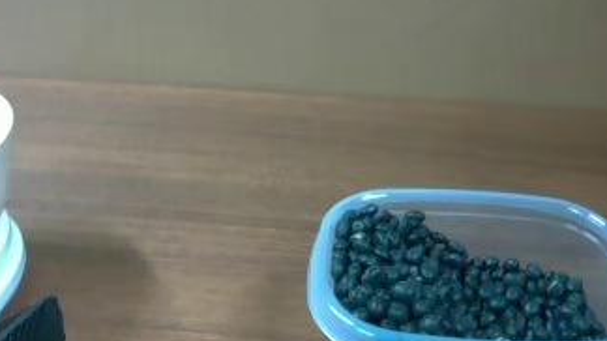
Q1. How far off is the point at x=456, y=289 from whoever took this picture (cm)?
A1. Estimated at 29.9 cm.

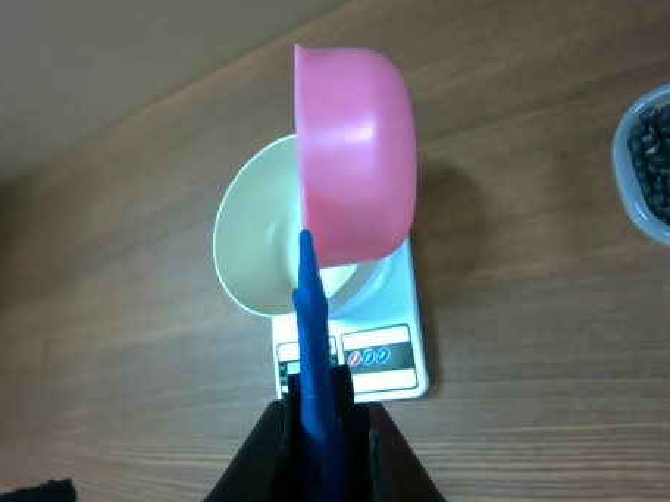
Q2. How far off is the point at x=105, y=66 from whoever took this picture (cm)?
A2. Estimated at 66.9 cm.

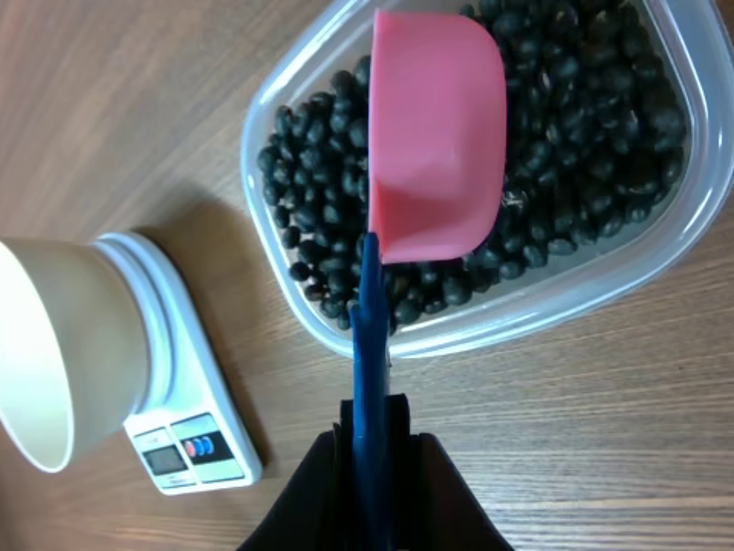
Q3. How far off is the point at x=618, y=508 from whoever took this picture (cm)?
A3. Estimated at 21.4 cm.

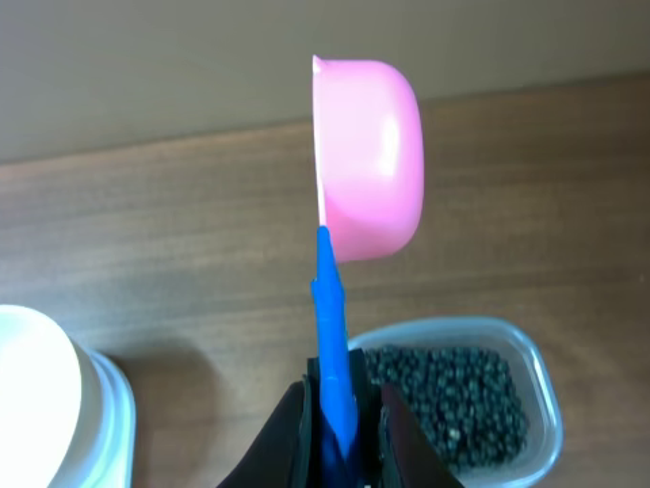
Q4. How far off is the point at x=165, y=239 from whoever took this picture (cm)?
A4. Estimated at 48.0 cm.

